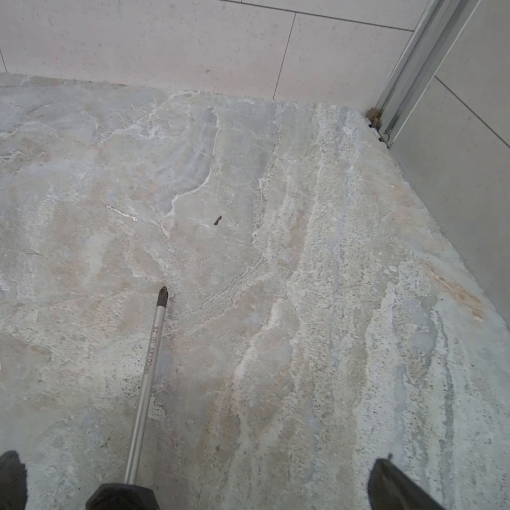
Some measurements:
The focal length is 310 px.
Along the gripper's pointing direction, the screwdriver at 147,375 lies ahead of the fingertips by 0.069 meters.
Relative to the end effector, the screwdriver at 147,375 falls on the left.
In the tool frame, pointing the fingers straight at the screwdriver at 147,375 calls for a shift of 0.033 meters left and 0.027 meters down.
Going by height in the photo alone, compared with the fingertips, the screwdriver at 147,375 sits higher.
